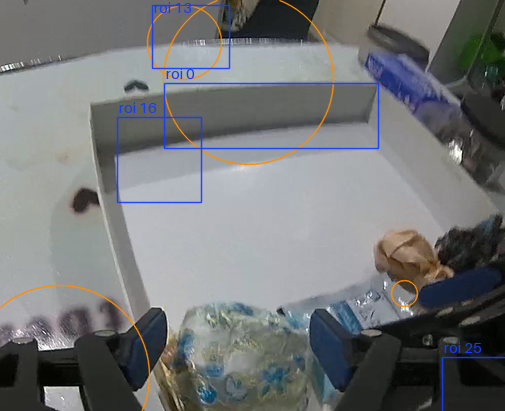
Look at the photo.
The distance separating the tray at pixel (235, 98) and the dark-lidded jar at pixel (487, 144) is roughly 294 mm.
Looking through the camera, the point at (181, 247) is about 265 mm away.
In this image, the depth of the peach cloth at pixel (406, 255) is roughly 259 mm.
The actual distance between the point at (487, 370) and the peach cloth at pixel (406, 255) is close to 194 mm.
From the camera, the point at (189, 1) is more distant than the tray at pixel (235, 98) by 668 mm.
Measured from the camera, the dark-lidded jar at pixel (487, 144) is 377 mm away.
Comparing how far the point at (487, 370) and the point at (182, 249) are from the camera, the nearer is the point at (487, 370).
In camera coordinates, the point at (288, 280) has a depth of 265 mm.
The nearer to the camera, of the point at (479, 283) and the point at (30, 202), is the point at (479, 283).
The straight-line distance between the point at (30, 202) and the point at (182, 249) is 131 mm.
